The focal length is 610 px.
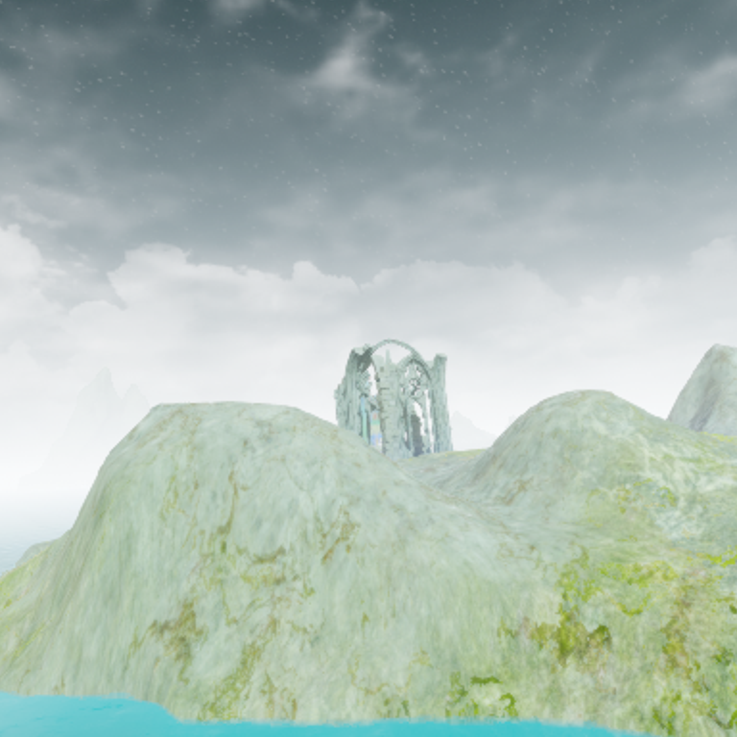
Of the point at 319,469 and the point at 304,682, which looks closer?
the point at 304,682

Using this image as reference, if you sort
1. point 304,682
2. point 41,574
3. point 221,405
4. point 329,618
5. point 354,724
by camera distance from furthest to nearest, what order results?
point 41,574, point 221,405, point 329,618, point 304,682, point 354,724

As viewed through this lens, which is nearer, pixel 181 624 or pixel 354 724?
pixel 354 724

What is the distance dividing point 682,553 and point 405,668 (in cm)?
824

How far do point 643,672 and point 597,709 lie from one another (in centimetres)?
135

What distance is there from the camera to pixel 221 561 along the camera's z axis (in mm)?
20344

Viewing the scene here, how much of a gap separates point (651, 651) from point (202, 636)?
38.9 feet

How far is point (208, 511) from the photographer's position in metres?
21.4

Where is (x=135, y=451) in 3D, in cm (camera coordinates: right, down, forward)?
(-888, 310, 2369)

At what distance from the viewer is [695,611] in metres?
16.3

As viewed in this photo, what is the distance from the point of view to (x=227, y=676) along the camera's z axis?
17.8 m

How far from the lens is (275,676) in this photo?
17615 millimetres

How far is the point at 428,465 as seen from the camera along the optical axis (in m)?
35.3

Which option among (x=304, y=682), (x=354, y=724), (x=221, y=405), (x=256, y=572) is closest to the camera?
(x=354, y=724)

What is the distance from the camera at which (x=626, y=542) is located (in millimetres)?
19242

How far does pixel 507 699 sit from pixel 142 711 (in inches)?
394

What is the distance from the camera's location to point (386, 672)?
55.7 feet

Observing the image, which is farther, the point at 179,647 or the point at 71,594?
the point at 71,594

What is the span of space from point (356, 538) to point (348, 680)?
382cm

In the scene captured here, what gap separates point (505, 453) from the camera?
86.9 ft

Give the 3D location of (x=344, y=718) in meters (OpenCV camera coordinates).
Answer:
(-0.64, 8.36, 16.29)

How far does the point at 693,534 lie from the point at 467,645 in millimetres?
7443

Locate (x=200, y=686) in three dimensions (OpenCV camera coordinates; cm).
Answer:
(-454, 837, 1772)
